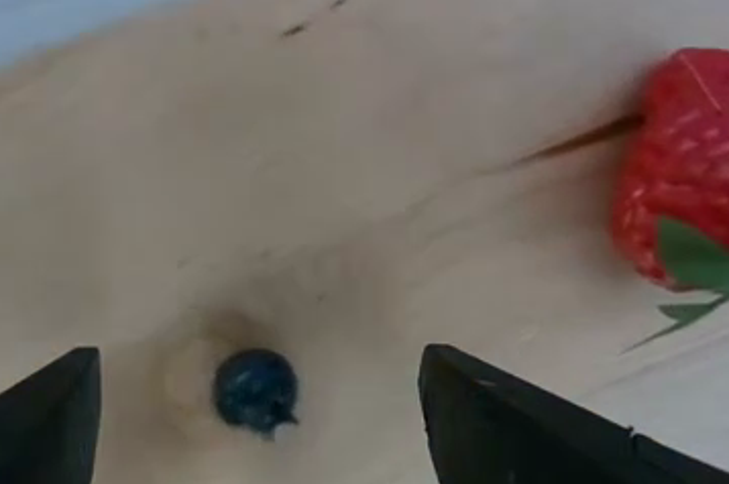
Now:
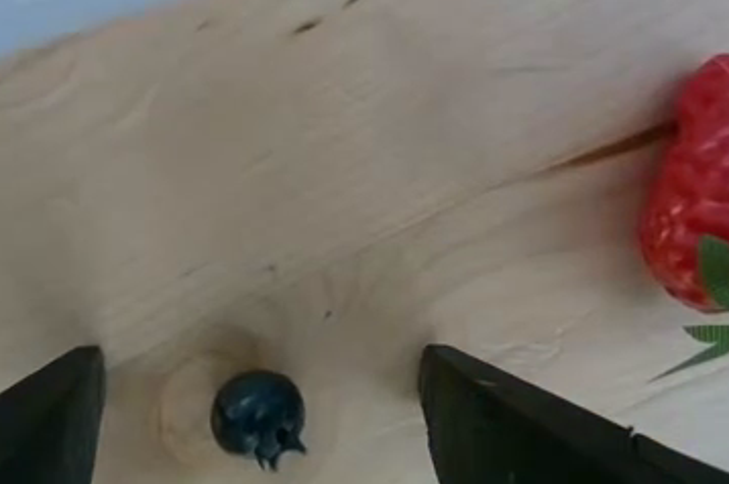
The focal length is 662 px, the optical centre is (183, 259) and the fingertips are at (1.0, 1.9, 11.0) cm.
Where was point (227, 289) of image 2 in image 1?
[224, 275]
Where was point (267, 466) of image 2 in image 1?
[263, 438]
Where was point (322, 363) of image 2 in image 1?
[315, 341]
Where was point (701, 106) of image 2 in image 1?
[664, 97]
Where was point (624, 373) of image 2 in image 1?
[601, 353]
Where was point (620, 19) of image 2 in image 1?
[588, 17]
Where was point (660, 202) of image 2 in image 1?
[625, 186]
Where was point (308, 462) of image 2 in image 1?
[301, 434]
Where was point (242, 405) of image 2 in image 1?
[239, 381]
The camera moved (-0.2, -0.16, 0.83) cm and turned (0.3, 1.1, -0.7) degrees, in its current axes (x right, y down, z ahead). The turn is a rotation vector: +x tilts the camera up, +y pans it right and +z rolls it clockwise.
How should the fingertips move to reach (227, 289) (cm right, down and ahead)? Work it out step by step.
Same point in image 1: (224, 275)
Lens distortion: small
With the camera's turn undone = (224, 275) rotated by (-0.3, -1.1, 0.7) degrees = (211, 279)
Disparity in x = 211 − 227 = -16 px
Pixels from centre = 211 − 183 = 28 px
Depth = (focal length × move right − pixels from centre × move ahead) / disparity = (662 × (-0.2) − 28 × 0.83) / (-16) = (-132.4 − 23.24) / (-16) = -155.64 / (-16) = 9.7 cm
Right of the camera = (x − centre x) × depth / focal length = (227 − 183) × 9.7 / 662 = 0.6 cm
Down from the camera = (y − centre y) × depth / focal length = (289 − 259) × 9.7 / 662 = 0.4 cm
Offset = (right, down, depth) − fingertips = (0.6, 0.4, 9.7) − (1.0, 1.9, 11.0) = (-0.4, -1.5, -1.3) cm
Between the fingers? no
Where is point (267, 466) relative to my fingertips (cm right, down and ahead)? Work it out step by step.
Same point in image 1: (263, 438)
Lens distortion: small
With the camera's turn undone = (263, 438) rotated by (-0.3, -1.1, 0.7) degrees = (248, 442)
Disparity in y = 442 − 466 = -24 px
Pixels from centre = 442 − 259 = 183 px
Depth = (focal length × move down − pixels from centre × move ahead) / disparity = (662 × (-0.16) − 183 × 0.83) / (-24) = (-105.92 − 151.89) / (-24) = -257.81 / (-24) = 10.7 cm
Right of the camera = (x − centre x) × depth / focal length = (267 − 183) × 10.7 / 662 = 1.4 cm
Down from the camera = (y − centre y) × depth / focal length = (466 − 259) × 10.7 / 662 = 3.3 cm
Offset = (right, down, depth) − fingertips = (1.4, 3.3, 10.7) − (1.0, 1.9, 11.0) = (0.4, 1.4, -0.3) cm
Between the fingers? maybe
